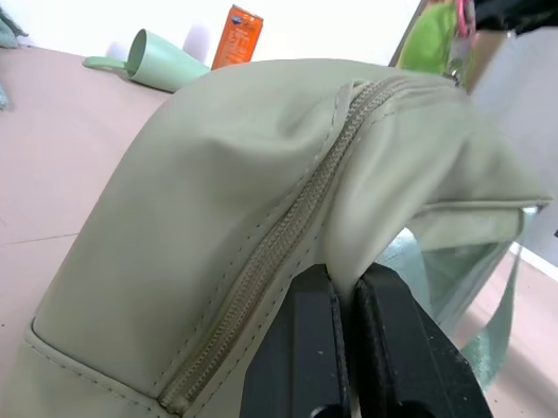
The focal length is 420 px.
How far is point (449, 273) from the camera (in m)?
0.134
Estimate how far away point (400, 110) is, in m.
0.106
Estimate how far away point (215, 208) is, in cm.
10.4
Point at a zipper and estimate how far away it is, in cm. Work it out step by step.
Pixel: (279, 242)
Endpoints: (163, 405), (391, 77)
Span in pixels = √((391 - 163)² + (405 - 77)²) = 399 px
Actual span ≈ 10.6 cm
Depth = focal length · actual span / span in pixels = 420 · 10.6 / 399 = 11.2 cm
